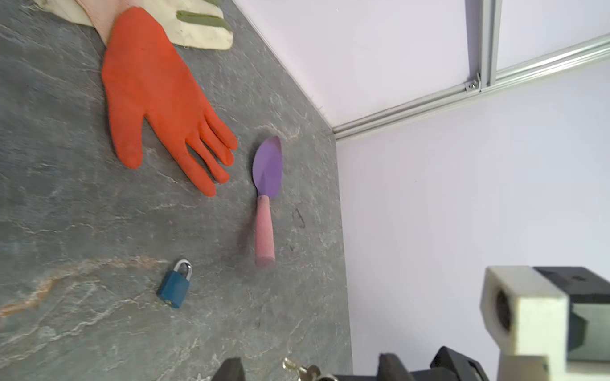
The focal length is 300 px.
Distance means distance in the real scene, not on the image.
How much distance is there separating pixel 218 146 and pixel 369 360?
0.597 metres

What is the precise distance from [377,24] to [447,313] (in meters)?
0.589

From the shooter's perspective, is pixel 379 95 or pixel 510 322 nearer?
pixel 510 322

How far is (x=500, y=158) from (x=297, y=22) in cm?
53.1

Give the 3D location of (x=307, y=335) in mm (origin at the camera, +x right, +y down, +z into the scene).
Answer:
(4, 230, 497)

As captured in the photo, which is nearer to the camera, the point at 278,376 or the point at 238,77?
the point at 278,376

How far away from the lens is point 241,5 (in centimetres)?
52.4

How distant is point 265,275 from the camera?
1.405 ft

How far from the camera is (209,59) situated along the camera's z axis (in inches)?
16.25

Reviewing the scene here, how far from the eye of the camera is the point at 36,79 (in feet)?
0.737

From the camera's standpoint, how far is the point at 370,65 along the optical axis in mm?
696

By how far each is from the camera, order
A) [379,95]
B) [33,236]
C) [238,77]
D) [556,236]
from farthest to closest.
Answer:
[379,95] > [556,236] > [238,77] > [33,236]

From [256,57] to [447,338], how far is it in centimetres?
66.1

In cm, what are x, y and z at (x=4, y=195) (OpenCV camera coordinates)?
(-19.4, 0.3, 19.4)

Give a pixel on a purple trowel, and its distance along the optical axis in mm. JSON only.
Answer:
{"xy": [266, 172], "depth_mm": 471}

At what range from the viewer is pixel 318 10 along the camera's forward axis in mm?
569

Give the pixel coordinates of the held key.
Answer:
(302,375)

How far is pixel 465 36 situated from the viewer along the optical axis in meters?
0.640

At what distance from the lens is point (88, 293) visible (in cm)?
22.3
